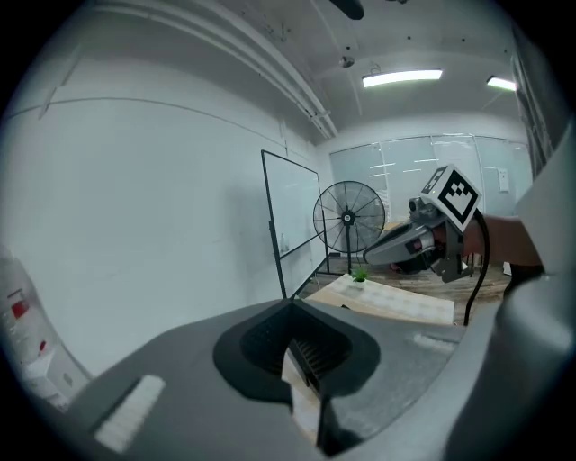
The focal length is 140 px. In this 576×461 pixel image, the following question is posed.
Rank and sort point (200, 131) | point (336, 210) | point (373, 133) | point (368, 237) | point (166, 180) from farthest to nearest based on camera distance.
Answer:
point (373, 133) > point (336, 210) > point (368, 237) > point (200, 131) > point (166, 180)

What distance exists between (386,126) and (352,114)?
69.0 centimetres

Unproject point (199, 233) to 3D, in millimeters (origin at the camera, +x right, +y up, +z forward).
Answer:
(-575, -16, 799)

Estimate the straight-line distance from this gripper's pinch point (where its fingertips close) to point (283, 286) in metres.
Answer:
1.033

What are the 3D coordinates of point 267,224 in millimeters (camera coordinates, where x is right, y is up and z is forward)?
(-195, 65, 1343)

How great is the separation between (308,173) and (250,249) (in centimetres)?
108.5

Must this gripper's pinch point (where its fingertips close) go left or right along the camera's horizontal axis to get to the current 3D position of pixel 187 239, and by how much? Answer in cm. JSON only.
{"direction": "left", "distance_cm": 62.5}

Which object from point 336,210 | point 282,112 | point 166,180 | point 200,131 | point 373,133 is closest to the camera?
point 166,180

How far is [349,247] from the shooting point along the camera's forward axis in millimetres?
1364

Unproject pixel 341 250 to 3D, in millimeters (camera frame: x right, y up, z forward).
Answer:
(589, -213, 1409)

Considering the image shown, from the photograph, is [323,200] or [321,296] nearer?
[321,296]

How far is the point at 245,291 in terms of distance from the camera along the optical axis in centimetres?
108.3

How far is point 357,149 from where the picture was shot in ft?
7.098

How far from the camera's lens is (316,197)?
1.683m

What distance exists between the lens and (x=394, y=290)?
0.500m

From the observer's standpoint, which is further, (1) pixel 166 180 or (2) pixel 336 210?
(2) pixel 336 210

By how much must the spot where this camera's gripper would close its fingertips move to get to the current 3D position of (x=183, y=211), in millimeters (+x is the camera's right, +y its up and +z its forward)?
(-644, 176, 598)

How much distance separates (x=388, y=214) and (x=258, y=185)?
7.546 feet

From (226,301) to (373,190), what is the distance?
1.568 m

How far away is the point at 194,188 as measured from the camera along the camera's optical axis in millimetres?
768

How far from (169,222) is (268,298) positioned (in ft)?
3.621

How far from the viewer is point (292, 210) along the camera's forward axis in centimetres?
122.4

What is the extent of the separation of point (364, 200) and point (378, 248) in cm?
122.5

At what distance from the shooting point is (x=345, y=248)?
1.405 metres

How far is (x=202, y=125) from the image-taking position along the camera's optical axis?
75.1cm

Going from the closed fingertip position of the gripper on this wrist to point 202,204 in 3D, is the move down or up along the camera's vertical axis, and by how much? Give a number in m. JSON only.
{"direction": "up", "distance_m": 0.230}

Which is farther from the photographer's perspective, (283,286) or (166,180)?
(283,286)
